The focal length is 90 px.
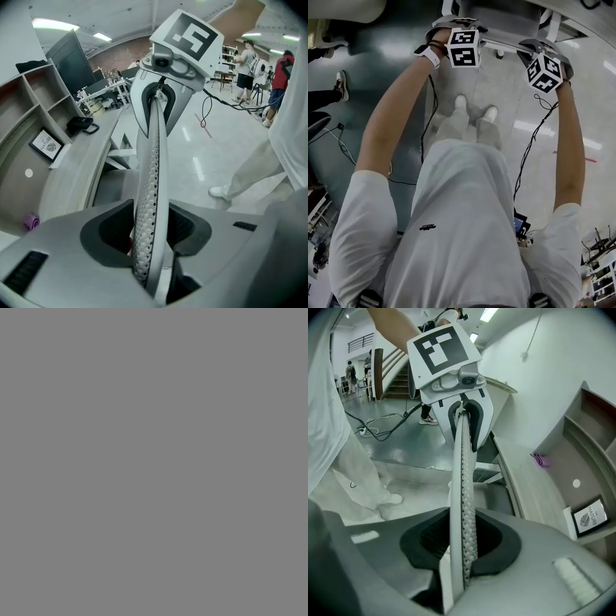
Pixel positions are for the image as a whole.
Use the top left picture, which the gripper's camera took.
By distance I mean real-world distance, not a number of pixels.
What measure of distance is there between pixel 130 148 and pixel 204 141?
3.288 ft

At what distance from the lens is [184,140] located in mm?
1283

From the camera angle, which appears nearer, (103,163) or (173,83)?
(173,83)

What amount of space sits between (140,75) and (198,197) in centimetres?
99.5

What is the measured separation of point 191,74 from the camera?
0.103m

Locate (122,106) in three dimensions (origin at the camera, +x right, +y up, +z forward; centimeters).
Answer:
(-105.8, 164.1, 277.2)

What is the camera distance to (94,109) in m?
2.628

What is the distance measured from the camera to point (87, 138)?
48.3cm

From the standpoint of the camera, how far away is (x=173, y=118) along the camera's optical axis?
0.140m

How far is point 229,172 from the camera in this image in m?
0.867

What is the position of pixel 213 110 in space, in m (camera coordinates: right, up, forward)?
(1.270, 0.901, 1.639)

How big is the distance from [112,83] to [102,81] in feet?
1.043

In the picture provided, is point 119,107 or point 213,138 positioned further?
point 119,107

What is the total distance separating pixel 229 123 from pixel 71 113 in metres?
2.205

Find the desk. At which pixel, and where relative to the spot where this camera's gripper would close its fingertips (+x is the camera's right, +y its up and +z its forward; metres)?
(79, 172), offset (-0.325, -0.028, 0.212)

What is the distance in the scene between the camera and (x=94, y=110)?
8.673 ft

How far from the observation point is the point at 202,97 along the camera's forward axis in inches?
82.41

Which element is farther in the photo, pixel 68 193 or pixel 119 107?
pixel 119 107
